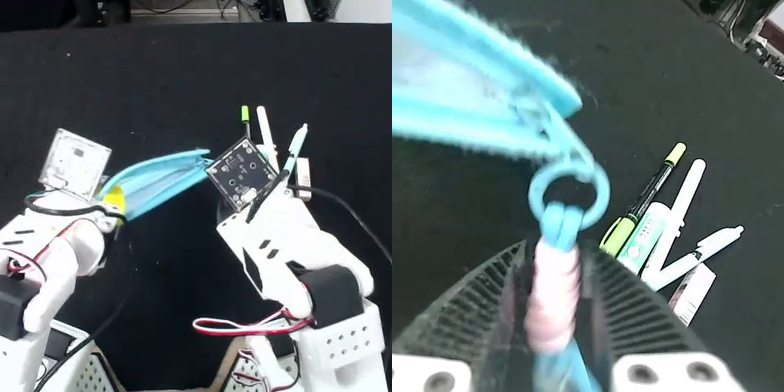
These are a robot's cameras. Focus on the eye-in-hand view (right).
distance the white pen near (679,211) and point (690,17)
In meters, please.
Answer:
Roughly 0.213 m.
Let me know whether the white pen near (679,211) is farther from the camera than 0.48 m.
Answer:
Nope.
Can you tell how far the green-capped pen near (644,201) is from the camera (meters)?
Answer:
Roughly 0.305 m.
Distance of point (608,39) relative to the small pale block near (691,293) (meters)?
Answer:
Roughly 0.238 m.
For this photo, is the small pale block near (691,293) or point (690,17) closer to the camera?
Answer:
The small pale block near (691,293).
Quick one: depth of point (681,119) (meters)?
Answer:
Roughly 0.347 m.
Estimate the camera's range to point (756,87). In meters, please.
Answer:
Roughly 0.387 m.
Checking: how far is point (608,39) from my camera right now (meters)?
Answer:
Roughly 0.347 m.
